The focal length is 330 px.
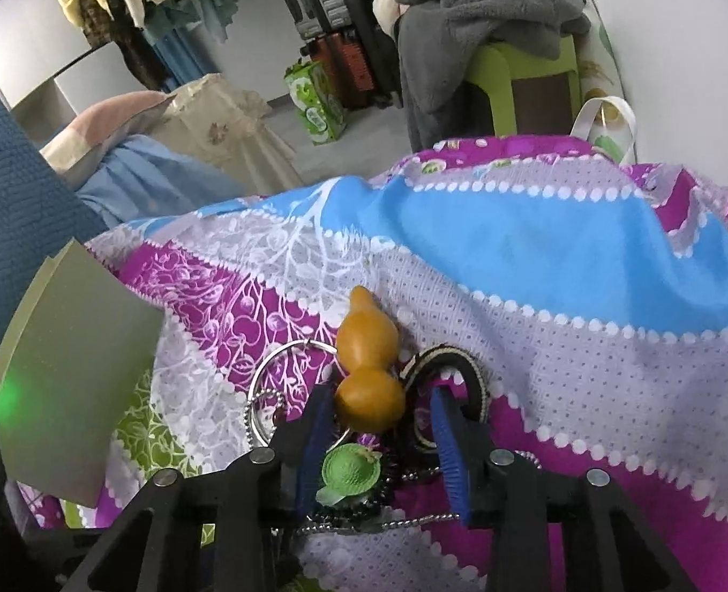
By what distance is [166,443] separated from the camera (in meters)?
0.155

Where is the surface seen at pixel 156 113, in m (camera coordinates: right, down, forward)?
(-0.388, -0.340, 0.451)

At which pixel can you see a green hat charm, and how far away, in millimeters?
(351, 469), 123 millimeters

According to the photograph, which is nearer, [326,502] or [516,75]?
[326,502]

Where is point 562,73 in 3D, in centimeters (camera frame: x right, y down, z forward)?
(33.6, -39.2, 39.4)

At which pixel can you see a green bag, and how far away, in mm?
[316, 102], 1135 mm

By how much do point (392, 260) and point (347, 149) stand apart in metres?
1.177

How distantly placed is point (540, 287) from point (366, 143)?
1.203m

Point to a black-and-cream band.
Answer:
[450,364]

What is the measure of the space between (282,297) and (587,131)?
1.402 feet

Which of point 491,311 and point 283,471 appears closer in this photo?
point 283,471

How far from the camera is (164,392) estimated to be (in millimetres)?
177

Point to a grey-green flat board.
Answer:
[75, 380]

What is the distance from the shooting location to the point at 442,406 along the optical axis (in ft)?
0.334

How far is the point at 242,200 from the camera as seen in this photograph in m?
0.380

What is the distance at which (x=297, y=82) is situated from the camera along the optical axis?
107.2cm

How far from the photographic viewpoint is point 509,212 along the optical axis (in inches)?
6.25

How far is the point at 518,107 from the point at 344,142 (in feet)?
3.121

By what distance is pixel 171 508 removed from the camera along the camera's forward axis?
2.10 inches

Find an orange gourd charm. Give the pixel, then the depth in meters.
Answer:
(369, 370), 0.121 meters

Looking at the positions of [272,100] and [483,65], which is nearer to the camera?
[483,65]

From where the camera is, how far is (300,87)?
3.571 ft
